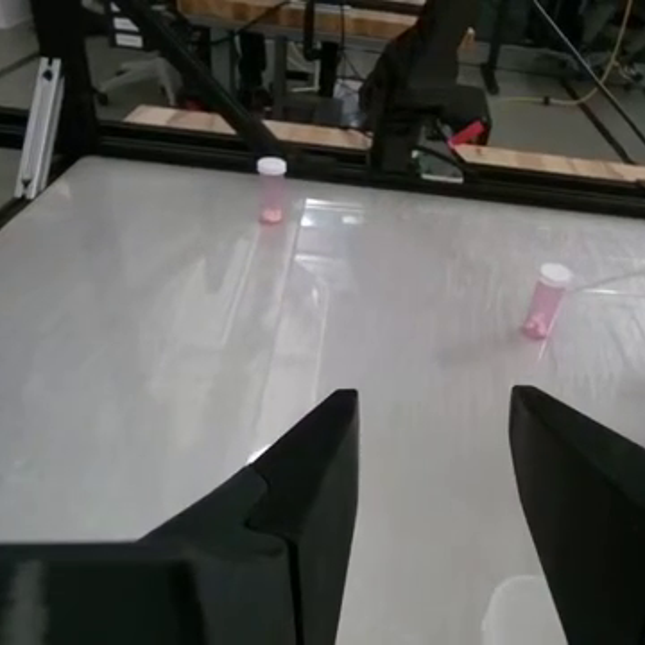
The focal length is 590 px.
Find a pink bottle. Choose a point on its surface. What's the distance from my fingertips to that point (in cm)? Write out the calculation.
Where the fingertips would meet: pixel (447, 419), depth ~ 10.9 cm
Pink bottle: pixel (556, 278), depth ~ 46.0 cm
Forward = object depth - fingertip depth = 46.0 - 10.9 = 35.1 cm
Right of the fingertips ~ 11.9 cm
Down from the fingertips ~ -5.1 cm
Distance = sqrt(forward**2 + right**2 + down**2) = sqrt(35.1**2 + 11.9**2 + (-5.1)**2) = 37.4 cm
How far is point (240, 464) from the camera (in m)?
0.35
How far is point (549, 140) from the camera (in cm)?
318.2
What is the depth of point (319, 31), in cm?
150.2
